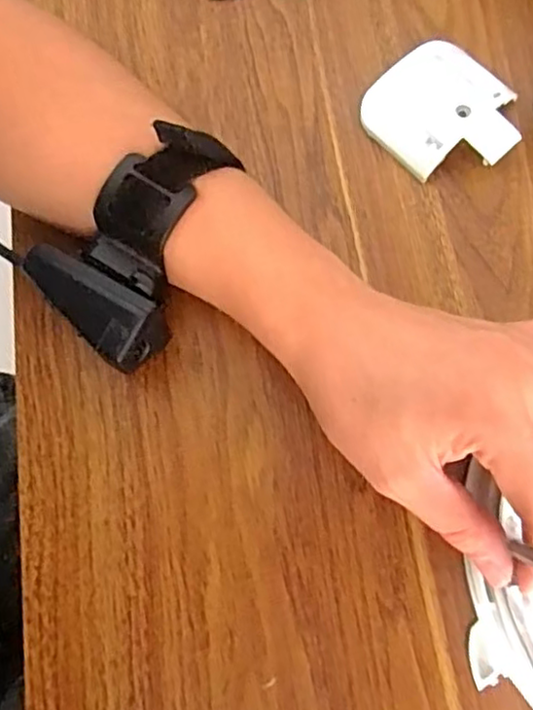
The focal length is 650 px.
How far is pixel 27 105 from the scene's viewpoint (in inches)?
11.13

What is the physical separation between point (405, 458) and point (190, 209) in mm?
135

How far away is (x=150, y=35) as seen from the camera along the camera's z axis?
14.24 inches

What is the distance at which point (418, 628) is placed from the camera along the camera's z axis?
288 millimetres

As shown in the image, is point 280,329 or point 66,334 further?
point 66,334

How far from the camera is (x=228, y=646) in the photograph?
0.293 metres

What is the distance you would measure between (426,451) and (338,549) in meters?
0.077

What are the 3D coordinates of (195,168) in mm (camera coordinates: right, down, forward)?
(-30, -81, 278)

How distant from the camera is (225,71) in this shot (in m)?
0.355

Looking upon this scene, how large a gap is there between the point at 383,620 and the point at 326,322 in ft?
0.435

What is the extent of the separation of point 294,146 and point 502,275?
131 millimetres

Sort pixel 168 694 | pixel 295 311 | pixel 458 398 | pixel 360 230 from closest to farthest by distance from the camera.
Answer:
1. pixel 458 398
2. pixel 295 311
3. pixel 168 694
4. pixel 360 230

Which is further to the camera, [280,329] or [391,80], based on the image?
[391,80]

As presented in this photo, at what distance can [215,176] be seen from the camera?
282 mm

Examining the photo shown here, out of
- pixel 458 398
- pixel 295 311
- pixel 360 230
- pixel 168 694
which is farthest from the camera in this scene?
pixel 360 230

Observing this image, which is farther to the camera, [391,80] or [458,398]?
[391,80]

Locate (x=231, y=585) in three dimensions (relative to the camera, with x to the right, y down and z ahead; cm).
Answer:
(-1.4, 9.9, 29.8)

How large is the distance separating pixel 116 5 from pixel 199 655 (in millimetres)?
344

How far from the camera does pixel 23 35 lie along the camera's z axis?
0.287 meters

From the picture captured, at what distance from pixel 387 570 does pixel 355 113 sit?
232mm

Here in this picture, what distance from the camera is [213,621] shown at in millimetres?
296

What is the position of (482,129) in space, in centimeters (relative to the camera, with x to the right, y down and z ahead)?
(11.2, -11.6, 31.5)

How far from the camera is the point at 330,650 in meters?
0.289
